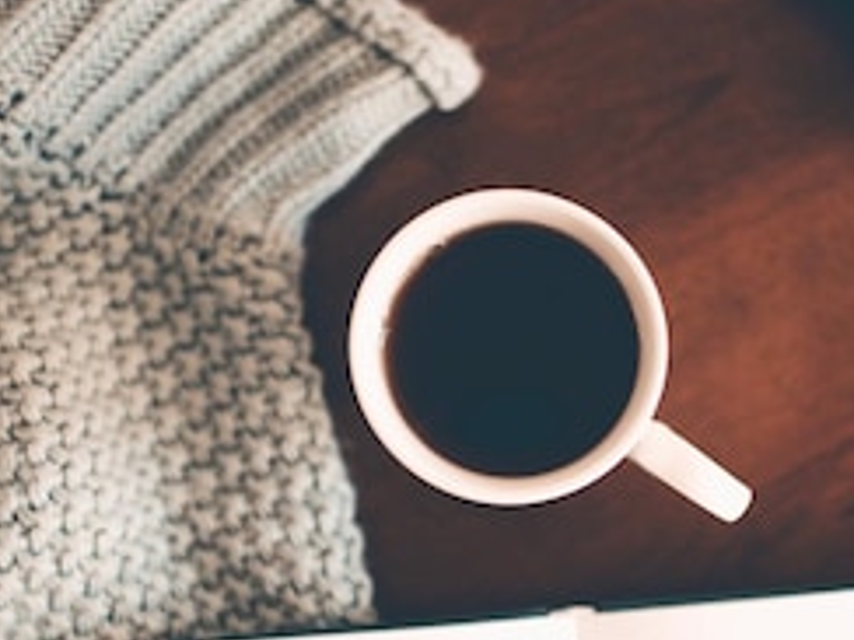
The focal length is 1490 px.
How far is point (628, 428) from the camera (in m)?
0.574
